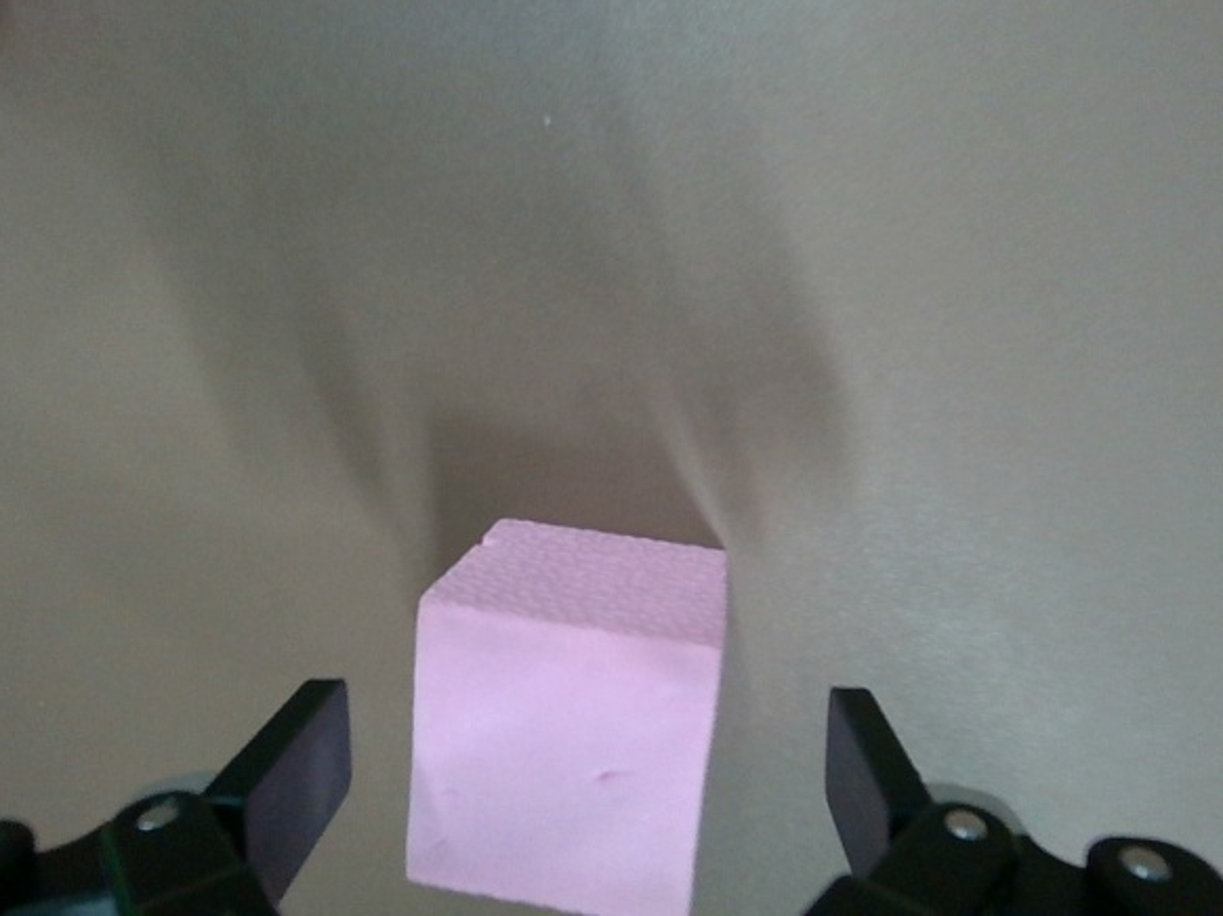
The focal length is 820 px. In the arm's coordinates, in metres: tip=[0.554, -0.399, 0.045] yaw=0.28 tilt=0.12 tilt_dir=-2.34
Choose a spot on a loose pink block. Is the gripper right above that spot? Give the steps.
Loose pink block: at (568, 734)
Spot straight below the gripper: (590, 728)
Offset right in the image: about -0.003 m
Offset up in the image: about 0.003 m
Image right, in the arm's axes = (cos(yaw), sin(yaw)) = (cos(0.28), sin(0.28)) = (0.961, 0.276)
Image up, in the arm's axes = (-sin(yaw), cos(yaw)) = (-0.276, 0.961)
Move = offset right * image right + offset up * image up = -0.003 * (0.961, 0.276) + 0.003 * (-0.276, 0.961) = (-0.004, 0.002) m
Goal = tip + move = (0.554, -0.399) + (-0.004, 0.002) = (0.550, -0.397) m
Length of the move = sqrt((-0.004)^2 + 0.002^2) = 0.004 m
Lined up (within 0.02 m)? 0.004 < 0.02, so yes
